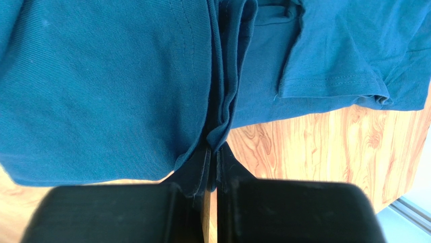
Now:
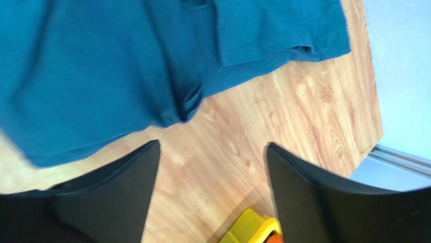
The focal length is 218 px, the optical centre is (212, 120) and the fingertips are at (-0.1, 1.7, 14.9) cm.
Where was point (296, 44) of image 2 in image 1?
[373, 92]
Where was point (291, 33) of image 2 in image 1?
[371, 77]
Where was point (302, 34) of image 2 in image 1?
[379, 79]
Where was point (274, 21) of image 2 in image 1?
[356, 57]
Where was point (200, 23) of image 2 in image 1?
[272, 39]
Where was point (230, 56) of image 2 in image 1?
[292, 86]
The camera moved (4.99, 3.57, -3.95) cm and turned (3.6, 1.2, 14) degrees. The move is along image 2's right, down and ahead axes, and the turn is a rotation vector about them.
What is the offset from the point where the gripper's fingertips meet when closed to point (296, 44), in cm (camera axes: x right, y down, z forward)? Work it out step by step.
Same point in image 1: (373, 92)
Lens distortion: small
Without the rotation = (373, 92) rotated by (-3.6, -1.2, -14) degrees = (355, 70)
Shift in x = 355 − 296 = 59 px
Pixels from centre = 355 − 212 = 143 px
Depth = (focal length × move right − pixels from centre × move ahead) ÷ shift = (218 × 4.99 − 143 × (-3.95)) ÷ 59 = (1087.82 − (-564.85)) ÷ 59 = 1652.67 ÷ 59 = 28.0 cm
Right of the camera = (x − centre x) × depth ÷ focal length = (296 − 212) × 28.0 ÷ 218 = 10.8 cm
Down from the camera = (y − centre y) × depth ÷ focal length = (44 − 120) × 28.0 ÷ 218 = -9.8 cm
From the fingertips = (right, down, depth) − fingertips = (10.8, -9.8, 28.0) − (-0.1, 1.7, 14.9) = (10.9, -11.5, 13.1) cm
Between the fingers? no
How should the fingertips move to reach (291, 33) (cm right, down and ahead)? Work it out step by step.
Same point in image 1: (371, 77)
Lens distortion: small
Without the rotation = (371, 77) rotated by (-3.6, -1.2, -14) degrees = (349, 56)
Shift in x = 349 − 291 = 58 px
Pixels from centre = 349 − 212 = 137 px
Depth = (focal length × move right − pixels from centre × move ahead) ÷ shift = (218 × 4.99 − 137 × (-3.95)) ÷ 58 = (1087.82 − (-541.15)) ÷ 58 = 1628.97 ÷ 58 = 28.1 cm
Right of the camera = (x − centre x) × depth ÷ focal length = (291 − 212) × 28.1 ÷ 218 = 10.2 cm
Down from the camera = (y − centre y) × depth ÷ focal length = (33 − 120) × 28.1 ÷ 218 = -11.2 cm
From the fingertips = (right, down, depth) − fingertips = (10.2, -11.2, 28.1) − (-0.1, 1.7, 14.9) = (10.3, -12.9, 13.2) cm
Between the fingers? no
